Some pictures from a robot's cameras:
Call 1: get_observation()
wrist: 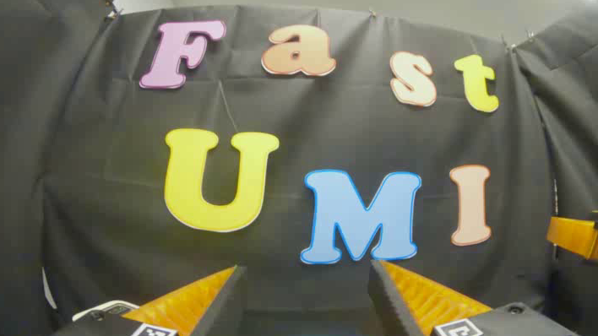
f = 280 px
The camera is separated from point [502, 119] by 880mm.
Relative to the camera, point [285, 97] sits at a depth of 850mm.
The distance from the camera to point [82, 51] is 772mm.
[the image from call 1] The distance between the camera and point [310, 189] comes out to 786mm.
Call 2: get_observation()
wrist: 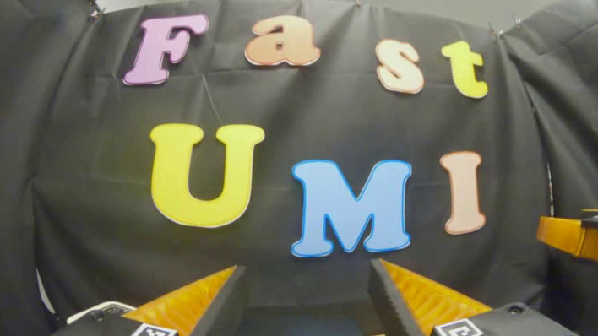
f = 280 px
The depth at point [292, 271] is 716mm.
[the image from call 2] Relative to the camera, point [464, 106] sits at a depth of 860mm.
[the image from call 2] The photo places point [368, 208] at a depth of 764mm.
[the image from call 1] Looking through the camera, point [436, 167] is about 818mm away.
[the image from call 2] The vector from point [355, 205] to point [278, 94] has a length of 448mm.
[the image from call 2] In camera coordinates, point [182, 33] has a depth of 848mm.
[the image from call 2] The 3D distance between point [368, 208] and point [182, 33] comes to 971mm.
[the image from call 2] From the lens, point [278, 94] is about 814mm away.
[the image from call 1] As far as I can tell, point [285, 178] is 790mm from the camera.
